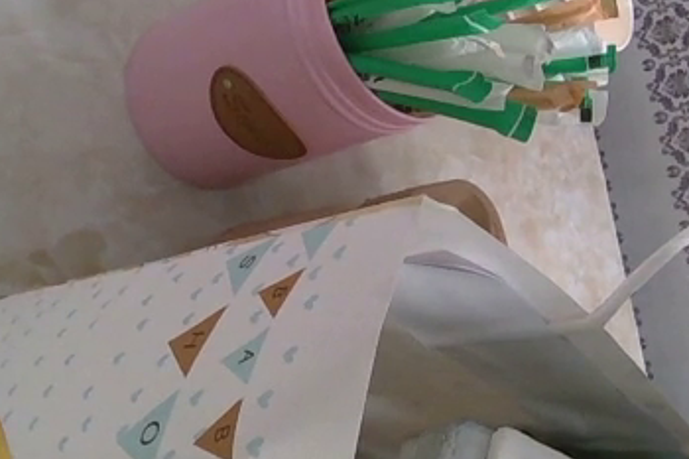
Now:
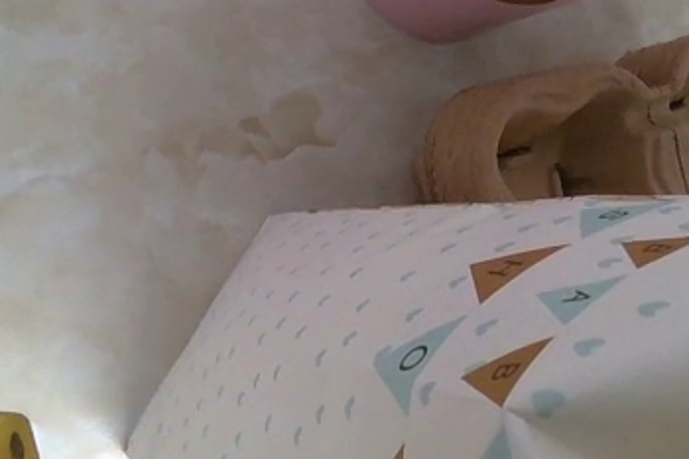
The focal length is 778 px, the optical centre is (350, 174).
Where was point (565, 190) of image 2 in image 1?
hidden
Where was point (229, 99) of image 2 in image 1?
[19, 234]
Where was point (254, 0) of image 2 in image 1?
[47, 148]
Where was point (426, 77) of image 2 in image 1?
[199, 218]
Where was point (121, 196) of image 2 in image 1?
out of view
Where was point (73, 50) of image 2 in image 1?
out of view
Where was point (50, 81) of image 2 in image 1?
out of view
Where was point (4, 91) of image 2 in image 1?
out of view
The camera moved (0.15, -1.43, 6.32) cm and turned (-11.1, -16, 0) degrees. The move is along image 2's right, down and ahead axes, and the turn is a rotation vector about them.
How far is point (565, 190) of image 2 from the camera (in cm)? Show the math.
In image 1: hidden, so can't triangulate
Depth ~ 36.2 cm
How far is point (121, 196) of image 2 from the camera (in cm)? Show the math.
In image 1: out of view, so can't triangulate
Depth ~ 30.3 cm
